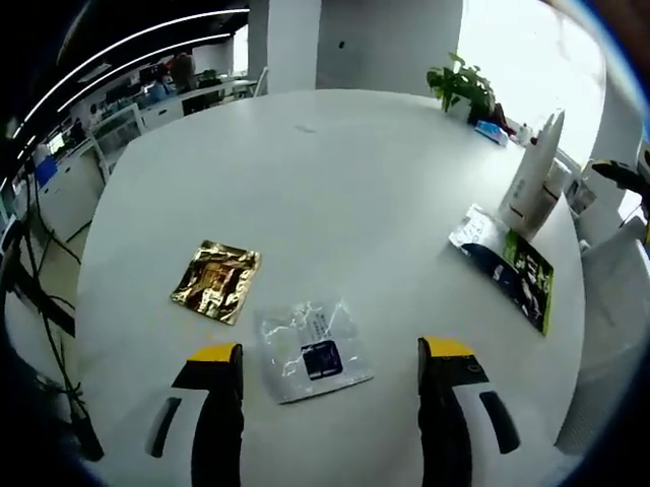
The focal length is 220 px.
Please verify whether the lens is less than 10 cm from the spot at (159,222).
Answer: No
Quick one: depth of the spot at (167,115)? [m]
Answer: Approx. 1.222 m
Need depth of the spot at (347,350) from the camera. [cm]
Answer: Approx. 12.3 cm
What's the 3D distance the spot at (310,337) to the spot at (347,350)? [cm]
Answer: Approx. 2.5 cm
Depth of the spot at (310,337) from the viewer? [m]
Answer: Approx. 0.127 m
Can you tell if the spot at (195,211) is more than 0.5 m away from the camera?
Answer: No
